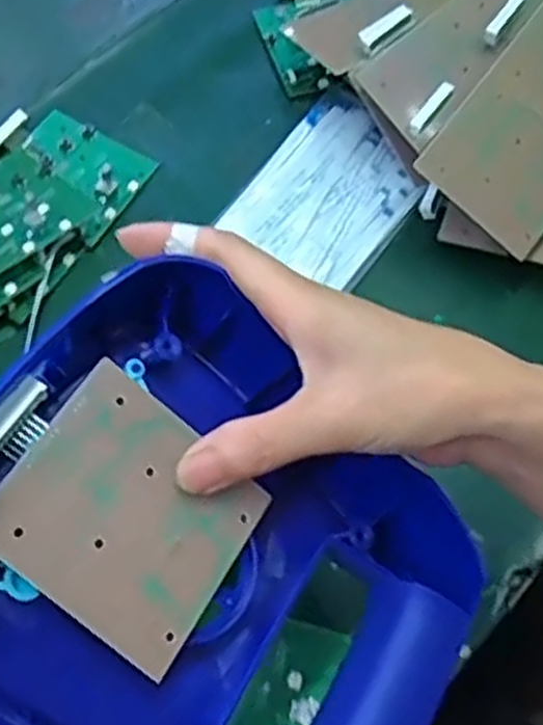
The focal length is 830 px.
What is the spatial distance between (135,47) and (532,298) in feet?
1.007

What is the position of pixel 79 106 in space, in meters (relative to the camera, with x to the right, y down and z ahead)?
(-0.125, -0.166, 0.526)

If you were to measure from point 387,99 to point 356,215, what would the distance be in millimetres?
69

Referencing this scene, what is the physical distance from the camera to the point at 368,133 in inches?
20.93

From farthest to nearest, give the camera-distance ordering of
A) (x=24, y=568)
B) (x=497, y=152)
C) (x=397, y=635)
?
(x=497, y=152)
(x=397, y=635)
(x=24, y=568)

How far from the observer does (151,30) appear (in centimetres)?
56.3

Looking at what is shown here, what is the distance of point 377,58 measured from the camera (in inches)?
19.49

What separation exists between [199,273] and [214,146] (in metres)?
0.253

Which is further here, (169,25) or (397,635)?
(169,25)

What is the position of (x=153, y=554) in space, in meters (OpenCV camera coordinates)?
(-0.040, 0.064, 0.276)

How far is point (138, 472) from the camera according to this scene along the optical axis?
0.923 ft

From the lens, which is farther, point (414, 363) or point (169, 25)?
point (169, 25)

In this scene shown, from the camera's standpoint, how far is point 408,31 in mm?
501

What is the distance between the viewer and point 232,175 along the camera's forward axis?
0.520 meters

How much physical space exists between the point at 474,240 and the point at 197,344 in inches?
8.87

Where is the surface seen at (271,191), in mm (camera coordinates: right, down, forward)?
(-1, -106, 511)

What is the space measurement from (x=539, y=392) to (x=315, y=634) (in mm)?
177

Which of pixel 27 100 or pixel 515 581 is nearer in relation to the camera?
pixel 515 581

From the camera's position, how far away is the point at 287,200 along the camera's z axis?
19.82 inches

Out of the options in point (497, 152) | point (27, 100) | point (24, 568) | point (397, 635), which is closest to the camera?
point (24, 568)

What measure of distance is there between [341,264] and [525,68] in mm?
150

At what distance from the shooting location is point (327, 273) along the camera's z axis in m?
0.484

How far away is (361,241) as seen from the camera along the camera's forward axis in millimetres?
491
